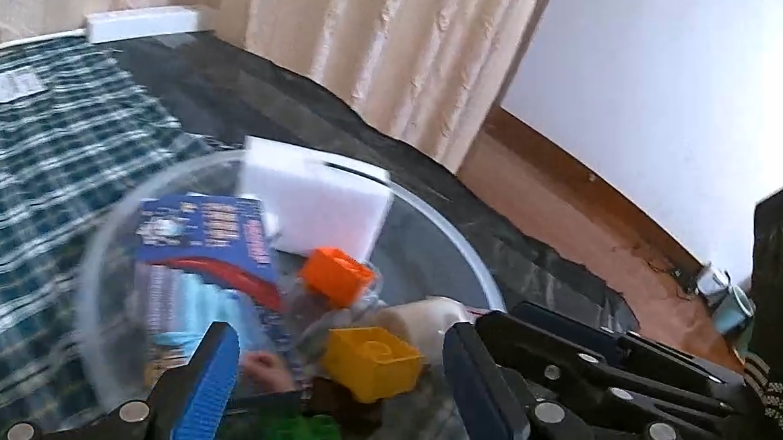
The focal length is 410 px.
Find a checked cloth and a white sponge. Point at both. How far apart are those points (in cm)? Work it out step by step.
Checked cloth: pixel (9, 203), depth ~ 21.6 cm
White sponge: pixel (315, 206), depth ~ 23.4 cm
Offset in the image plane ~ 21.1 cm
Depth offset = 23.4 - 21.6 = 1.8 cm
Total distance = sqrt(offset in the image plane**2 + depth offset**2) = sqrt(21.1**2 + 1.8**2) = 21.2 cm
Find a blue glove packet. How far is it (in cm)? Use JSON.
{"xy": [211, 257], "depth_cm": 16.9}
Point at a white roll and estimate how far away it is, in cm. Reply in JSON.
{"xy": [426, 315], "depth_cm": 20.1}
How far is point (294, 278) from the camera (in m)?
0.239
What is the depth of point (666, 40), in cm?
158.3
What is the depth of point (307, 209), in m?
0.235
